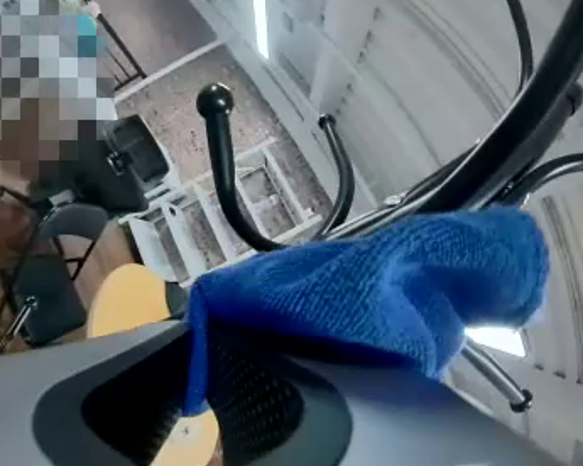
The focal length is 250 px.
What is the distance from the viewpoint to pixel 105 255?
190.9 centimetres

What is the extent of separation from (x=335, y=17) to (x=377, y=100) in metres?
0.955

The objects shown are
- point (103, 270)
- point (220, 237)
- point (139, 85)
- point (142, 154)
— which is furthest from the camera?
point (139, 85)

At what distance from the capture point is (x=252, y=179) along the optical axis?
314.7 cm

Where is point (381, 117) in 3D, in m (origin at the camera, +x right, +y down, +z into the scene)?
(0.932, -1.093, 2.443)

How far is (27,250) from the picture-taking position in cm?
59.2

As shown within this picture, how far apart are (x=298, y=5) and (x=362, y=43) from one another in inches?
39.39

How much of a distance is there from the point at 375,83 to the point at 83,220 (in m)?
2.542

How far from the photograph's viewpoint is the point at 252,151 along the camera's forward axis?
8.318 feet

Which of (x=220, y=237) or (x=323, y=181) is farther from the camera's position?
(x=323, y=181)

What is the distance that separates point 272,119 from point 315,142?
2.150ft

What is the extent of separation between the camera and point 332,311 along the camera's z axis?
7.3 cm

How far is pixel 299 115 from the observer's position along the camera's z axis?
3278 mm

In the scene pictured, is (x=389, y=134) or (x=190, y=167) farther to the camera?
(x=190, y=167)

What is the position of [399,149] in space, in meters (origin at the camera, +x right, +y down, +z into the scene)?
(1.092, -0.778, 2.496)

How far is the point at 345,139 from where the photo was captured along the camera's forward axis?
10.893 feet

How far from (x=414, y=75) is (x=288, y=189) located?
4.845 feet

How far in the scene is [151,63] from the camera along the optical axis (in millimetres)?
3122

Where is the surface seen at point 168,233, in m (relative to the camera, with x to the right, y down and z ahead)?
(-1.542, 0.040, 2.976)

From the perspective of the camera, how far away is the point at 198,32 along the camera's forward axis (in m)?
3.266

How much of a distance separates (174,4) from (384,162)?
4.560 metres

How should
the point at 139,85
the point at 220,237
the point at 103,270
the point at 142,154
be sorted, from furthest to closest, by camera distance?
1. the point at 139,85
2. the point at 220,237
3. the point at 103,270
4. the point at 142,154

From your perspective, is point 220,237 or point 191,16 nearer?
point 220,237
